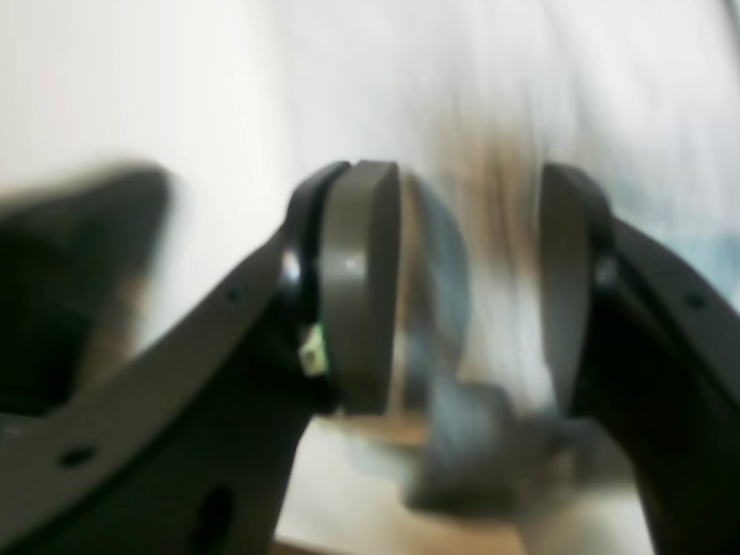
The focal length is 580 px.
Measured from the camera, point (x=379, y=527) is 21.7 cm away.
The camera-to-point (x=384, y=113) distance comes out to 17.0 cm.
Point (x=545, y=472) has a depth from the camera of 17.0 cm.
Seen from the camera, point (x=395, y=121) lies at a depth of 16.8 cm.
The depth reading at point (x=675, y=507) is 7.1 cm.
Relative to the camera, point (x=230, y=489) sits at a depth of 7.8 cm.
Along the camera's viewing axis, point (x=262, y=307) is 8.5 cm out.
